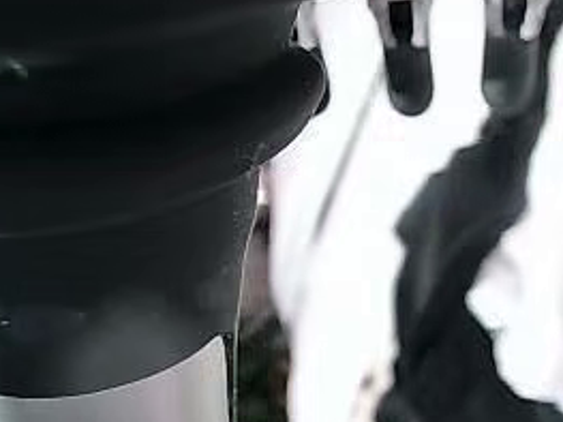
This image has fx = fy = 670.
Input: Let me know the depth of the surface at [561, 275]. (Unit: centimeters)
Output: Estimated at 31.4 centimeters.
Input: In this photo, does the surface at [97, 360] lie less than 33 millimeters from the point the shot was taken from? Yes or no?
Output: no
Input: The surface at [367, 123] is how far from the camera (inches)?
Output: The surface at [367, 123] sits about 34.6 inches away.
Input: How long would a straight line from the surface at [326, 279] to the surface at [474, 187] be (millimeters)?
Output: I'd say 507 millimeters.
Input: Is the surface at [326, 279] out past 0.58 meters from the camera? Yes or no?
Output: yes
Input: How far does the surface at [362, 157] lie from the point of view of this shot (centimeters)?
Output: 87.2 centimeters from the camera.
